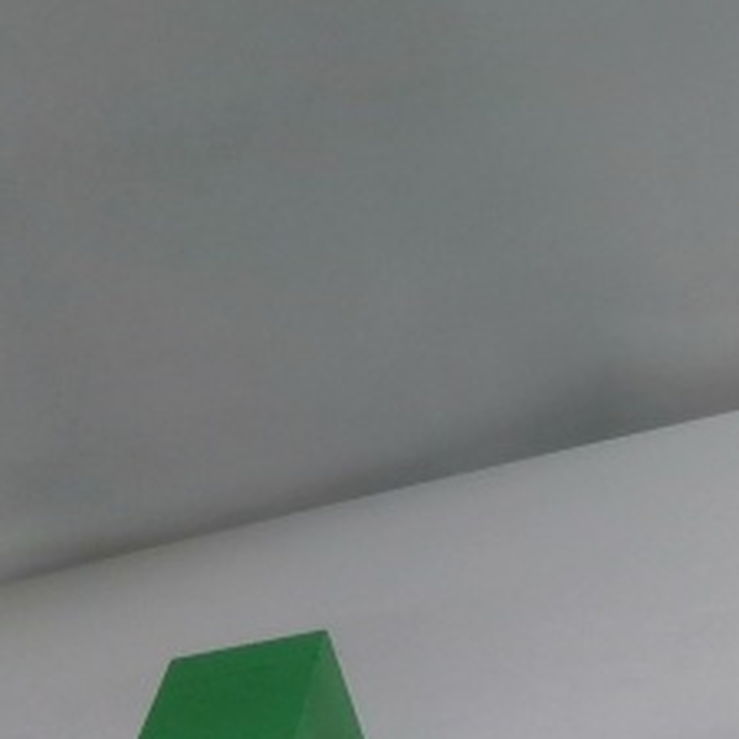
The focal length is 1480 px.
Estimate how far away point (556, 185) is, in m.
0.597
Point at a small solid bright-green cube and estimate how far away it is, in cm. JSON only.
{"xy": [254, 697], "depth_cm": 41.4}
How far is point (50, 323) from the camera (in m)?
0.606
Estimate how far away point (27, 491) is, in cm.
62.6
